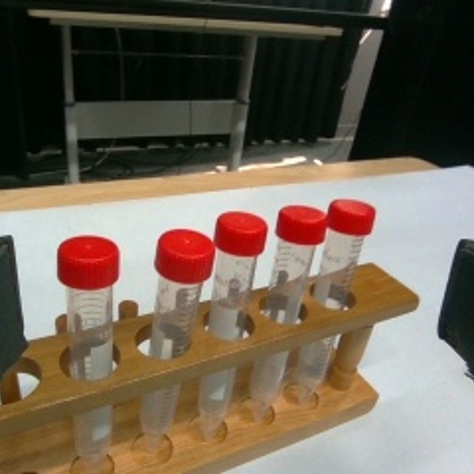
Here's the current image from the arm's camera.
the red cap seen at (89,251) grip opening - 1.9 cm
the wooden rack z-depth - 20.5 cm
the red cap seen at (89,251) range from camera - 14.2 cm
